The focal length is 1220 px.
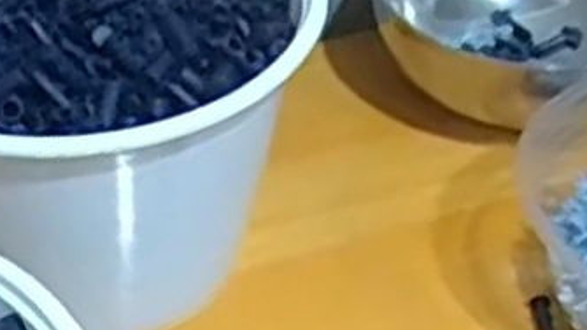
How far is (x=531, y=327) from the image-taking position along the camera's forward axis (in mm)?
455

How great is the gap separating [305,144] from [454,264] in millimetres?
87

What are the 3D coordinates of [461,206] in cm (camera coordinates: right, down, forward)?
(6.7, 1.6, 50.0)

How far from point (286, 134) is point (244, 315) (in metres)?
0.107

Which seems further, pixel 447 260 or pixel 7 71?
pixel 447 260

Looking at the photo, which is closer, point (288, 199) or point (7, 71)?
point (7, 71)

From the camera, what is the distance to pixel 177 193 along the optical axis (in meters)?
0.435

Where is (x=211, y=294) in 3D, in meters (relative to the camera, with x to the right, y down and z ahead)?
(-0.031, 0.049, 0.461)

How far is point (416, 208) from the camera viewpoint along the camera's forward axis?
501mm

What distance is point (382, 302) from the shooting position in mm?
465

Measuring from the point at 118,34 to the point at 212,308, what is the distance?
11.1 centimetres

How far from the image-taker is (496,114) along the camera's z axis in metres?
0.512

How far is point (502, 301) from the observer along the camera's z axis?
465 millimetres

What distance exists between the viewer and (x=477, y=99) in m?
0.512

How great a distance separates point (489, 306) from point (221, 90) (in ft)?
0.462

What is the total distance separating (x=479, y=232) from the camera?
0.490 m

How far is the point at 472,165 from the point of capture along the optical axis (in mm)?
516

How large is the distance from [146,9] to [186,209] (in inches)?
2.89

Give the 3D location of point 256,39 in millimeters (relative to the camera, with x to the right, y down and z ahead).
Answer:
(-12, -42, 408)

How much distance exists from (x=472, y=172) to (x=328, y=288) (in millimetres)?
86
